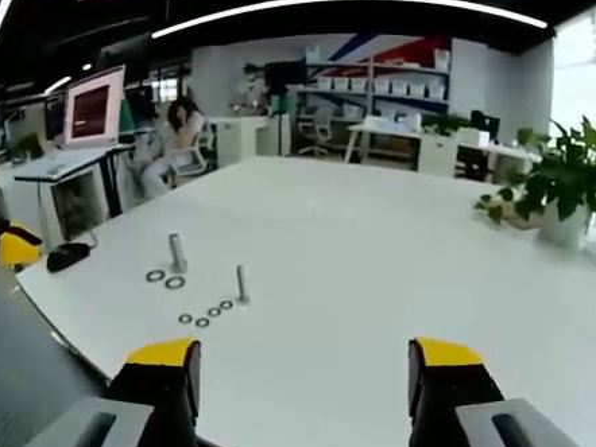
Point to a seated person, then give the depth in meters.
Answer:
(170, 144), 2.207 meters

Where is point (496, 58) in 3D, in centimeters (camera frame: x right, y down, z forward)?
(387.6, -316.1, 380.5)

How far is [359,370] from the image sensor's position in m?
0.29

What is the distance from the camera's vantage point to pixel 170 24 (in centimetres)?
389.7

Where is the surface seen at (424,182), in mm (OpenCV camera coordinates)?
(485, -156, 1012)

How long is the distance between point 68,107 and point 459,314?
127.5 cm

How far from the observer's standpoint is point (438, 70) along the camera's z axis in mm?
4340

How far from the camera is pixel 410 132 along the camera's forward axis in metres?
3.04

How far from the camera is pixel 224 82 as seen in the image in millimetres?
5862

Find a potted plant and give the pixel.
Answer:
(571,185)

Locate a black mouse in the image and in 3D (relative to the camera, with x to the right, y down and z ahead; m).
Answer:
[65, 257], at (-0.482, 0.076, 0.442)

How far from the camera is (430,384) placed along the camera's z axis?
0.231 ft

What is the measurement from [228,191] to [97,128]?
49.1cm

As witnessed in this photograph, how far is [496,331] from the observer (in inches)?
12.73

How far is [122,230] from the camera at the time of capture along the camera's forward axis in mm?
605

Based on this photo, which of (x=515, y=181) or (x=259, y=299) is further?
(x=515, y=181)

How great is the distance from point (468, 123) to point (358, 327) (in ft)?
11.78

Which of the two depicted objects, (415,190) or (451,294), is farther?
(415,190)

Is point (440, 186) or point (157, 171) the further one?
point (157, 171)

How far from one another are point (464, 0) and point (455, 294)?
4.29 m
